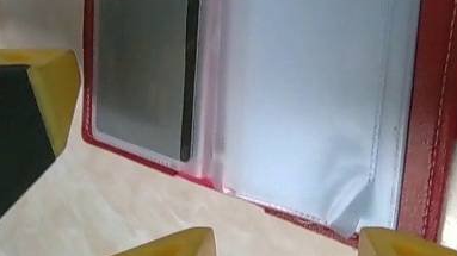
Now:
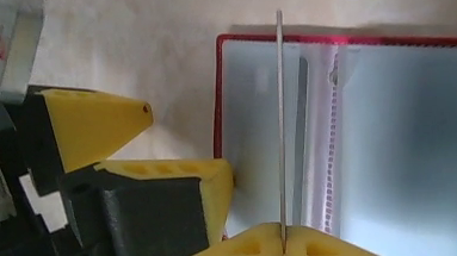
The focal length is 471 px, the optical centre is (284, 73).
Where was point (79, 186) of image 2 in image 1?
moved
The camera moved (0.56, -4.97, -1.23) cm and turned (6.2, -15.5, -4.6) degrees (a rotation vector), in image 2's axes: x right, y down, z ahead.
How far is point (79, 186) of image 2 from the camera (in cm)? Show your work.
Same point in image 1: it moved, so can't triangulate
Depth ≈ 16.3 cm
